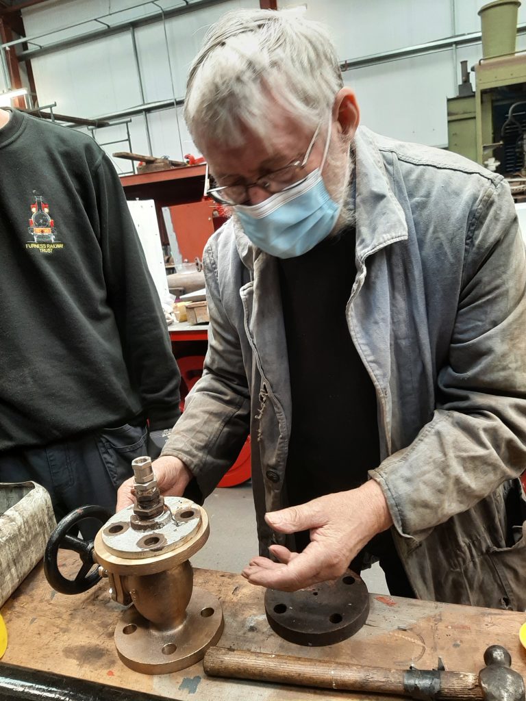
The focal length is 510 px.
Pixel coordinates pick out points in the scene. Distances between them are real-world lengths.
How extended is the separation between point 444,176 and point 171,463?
737mm

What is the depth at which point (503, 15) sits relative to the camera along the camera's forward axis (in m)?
3.99

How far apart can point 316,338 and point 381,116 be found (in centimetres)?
627

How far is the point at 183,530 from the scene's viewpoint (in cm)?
73

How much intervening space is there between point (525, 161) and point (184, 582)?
4153 millimetres

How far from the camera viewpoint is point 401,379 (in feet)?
3.09

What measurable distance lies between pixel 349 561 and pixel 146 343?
942 millimetres

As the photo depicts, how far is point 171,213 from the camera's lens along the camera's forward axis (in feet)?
12.0

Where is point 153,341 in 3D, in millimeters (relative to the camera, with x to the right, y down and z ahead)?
(-324, -25, 1505)

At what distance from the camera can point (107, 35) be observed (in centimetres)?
753

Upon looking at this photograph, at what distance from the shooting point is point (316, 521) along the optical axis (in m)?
0.76

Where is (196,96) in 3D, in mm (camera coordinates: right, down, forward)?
(-98, -379, 761)

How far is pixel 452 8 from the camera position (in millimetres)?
5691

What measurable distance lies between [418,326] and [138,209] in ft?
8.19

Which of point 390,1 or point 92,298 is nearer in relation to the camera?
point 92,298

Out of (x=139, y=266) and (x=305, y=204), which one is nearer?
(x=305, y=204)

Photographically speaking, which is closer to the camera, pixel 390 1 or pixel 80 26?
pixel 390 1

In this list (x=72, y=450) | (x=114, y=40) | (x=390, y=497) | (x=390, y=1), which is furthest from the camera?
(x=114, y=40)

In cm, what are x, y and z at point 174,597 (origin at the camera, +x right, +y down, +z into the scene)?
(-13, 36, 75)

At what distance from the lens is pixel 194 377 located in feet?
10.3

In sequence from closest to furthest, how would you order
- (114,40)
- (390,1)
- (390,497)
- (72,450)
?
(390,497), (72,450), (390,1), (114,40)

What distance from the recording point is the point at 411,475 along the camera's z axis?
2.62 ft

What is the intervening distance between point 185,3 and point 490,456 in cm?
780
